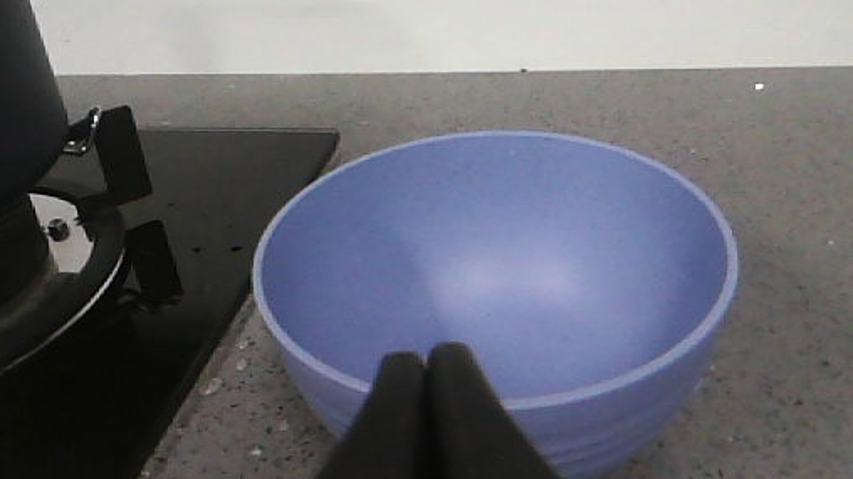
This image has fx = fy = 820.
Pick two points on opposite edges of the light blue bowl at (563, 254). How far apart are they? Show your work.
Actual size: about 13.8 cm
Opposite edges: (259, 245), (712, 337)
Size in the image = sqrt((712 - 259)^2 + (337 - 245)^2) = 462 px
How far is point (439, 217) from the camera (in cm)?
33.1
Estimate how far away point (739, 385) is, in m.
0.293
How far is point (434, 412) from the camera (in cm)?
9.3
